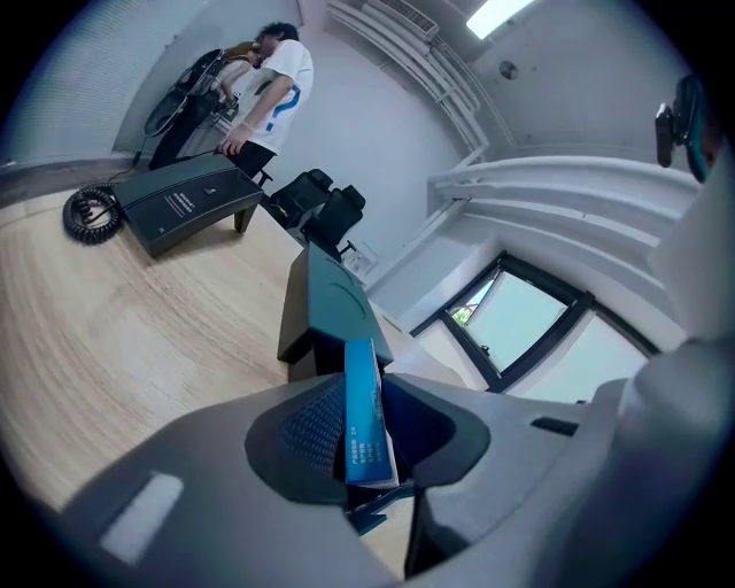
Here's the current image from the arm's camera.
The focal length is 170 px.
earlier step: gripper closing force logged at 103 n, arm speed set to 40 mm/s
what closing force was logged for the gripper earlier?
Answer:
the gripper closing force was logged at 103 n.
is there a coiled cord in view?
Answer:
yes, there's a black coiled cord on the left side of the table.
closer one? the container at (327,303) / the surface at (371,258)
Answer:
container at (327,303)
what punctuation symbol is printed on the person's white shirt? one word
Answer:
question-mark
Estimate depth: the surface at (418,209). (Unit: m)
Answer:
2.34
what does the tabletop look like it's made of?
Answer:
it looks like it's made of light wood or a wood-look laminate.
